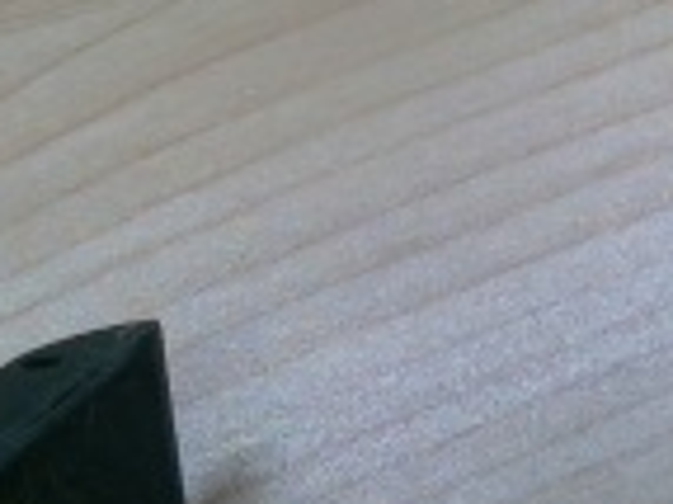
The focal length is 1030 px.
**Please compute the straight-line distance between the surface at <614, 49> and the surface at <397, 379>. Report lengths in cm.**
5.0cm.

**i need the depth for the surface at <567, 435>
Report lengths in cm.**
9.9cm.

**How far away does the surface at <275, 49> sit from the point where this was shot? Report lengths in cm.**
13.1cm.

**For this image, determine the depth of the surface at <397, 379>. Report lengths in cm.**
10.5cm.

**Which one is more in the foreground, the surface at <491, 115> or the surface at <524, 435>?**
The surface at <524, 435>.

